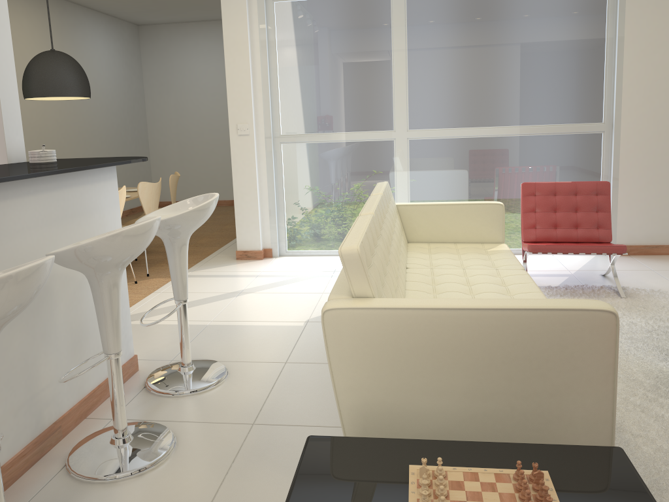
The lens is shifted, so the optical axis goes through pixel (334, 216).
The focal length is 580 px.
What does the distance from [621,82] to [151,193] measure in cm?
455

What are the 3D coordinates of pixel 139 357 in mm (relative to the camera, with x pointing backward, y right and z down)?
(-3533, -1191, 857)

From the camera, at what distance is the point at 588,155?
5568 mm

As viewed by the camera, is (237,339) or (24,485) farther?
(237,339)

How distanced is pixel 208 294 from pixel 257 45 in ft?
8.36

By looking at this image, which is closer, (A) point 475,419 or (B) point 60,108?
(A) point 475,419

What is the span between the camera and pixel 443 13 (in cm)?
554

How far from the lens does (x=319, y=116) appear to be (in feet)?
19.2

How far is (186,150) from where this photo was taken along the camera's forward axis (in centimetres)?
1030

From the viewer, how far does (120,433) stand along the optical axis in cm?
245

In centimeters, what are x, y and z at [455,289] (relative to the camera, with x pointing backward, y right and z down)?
(-315, 66, 40)

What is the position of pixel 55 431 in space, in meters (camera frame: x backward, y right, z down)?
(-2.56, -1.24, 0.95)

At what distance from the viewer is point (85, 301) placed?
2.84 metres

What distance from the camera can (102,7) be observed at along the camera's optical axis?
8543 mm

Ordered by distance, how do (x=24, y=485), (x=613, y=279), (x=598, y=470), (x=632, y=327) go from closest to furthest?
(x=598, y=470)
(x=24, y=485)
(x=632, y=327)
(x=613, y=279)

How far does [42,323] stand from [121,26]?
813 centimetres

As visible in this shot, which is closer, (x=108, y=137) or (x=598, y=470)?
(x=598, y=470)

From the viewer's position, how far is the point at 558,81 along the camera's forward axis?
18.0 feet

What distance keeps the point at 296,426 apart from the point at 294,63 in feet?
13.2

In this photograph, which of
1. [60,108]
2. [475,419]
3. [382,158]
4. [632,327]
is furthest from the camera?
[60,108]

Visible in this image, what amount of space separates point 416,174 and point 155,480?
4125mm

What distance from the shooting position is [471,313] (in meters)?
1.92

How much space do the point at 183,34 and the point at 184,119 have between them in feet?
4.74
